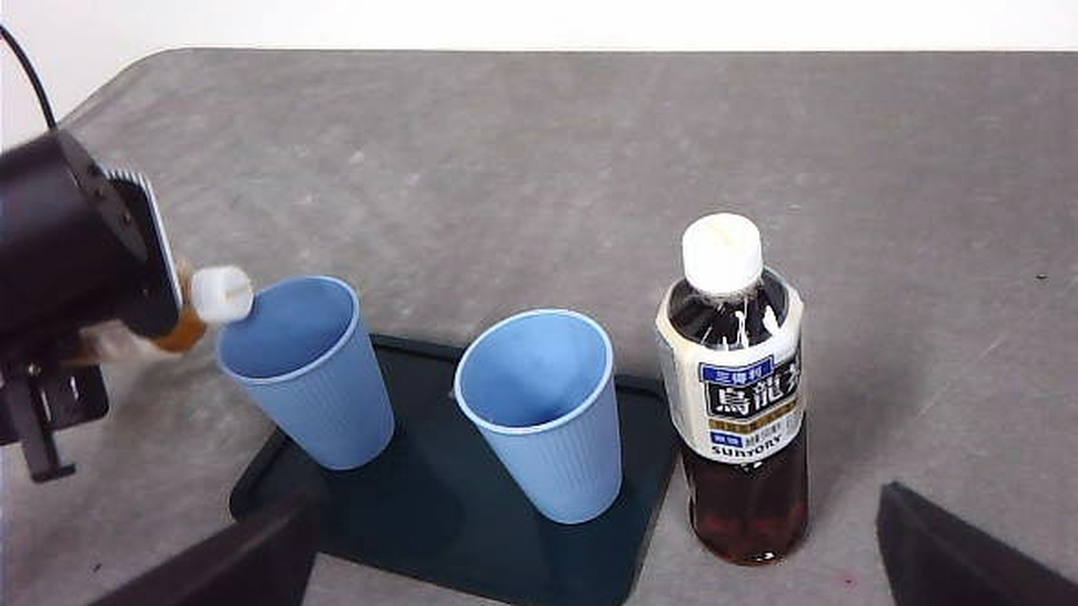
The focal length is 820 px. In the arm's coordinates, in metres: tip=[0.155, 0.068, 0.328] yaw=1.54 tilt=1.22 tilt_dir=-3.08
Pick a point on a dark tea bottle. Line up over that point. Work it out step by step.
Dark tea bottle: at (731, 317)
Going straight down, the gripper lands: below the picture
Gap right in the picture ~ 0.025 m
Gap up in the picture ~ 0.169 m
Picture right, in the arm's axes = (cos(yaw), sin(yaw)) = (cos(1.54), sin(1.54)) = (0.031, 1.000)
Picture up, in the arm's axes = (-sin(yaw), cos(yaw)) = (-1.000, 0.031)
Move = gap right * picture right + gap up * picture up = 0.025 * (0.031, 1.000) + 0.169 * (-1.000, 0.031) = (-0.168, 0.030) m
Target = tip + move = (0.155, 0.068) + (-0.168, 0.030) = (-0.013, 0.098) m
Distance to move = sqrt((-0.168)**2 + 0.030**2) = 0.171 m
Lined up to begin with (within 0.02 m)? 0.171 >= 0.02, so no
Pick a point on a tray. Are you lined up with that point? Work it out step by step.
Tray: at (434, 510)
Going straight down, the gripper lands: below the picture
Gap right in the picture ~ -0.166 m
Gap up in the picture ~ 0.217 m
Picture right, in the arm's axes = (cos(yaw), sin(yaw)) = (cos(1.54), sin(1.54)) = (0.031, 1.000)
Picture up, in the arm's axes = (-sin(yaw), cos(yaw)) = (-1.000, 0.031)
Move = gap right * picture right + gap up * picture up = -0.166 * (0.031, 1.000) + 0.217 * (-1.000, 0.031) = (-0.222, -0.159) m
Target = tip + move = (0.155, 0.068) + (-0.222, -0.159) = (-0.067, -0.091) m
Distance to move = sqrt((-0.222)**2 + (-0.159)**2) = 0.273 m
Lined up (within 0.02 m)? 0.273 >= 0.02, so no
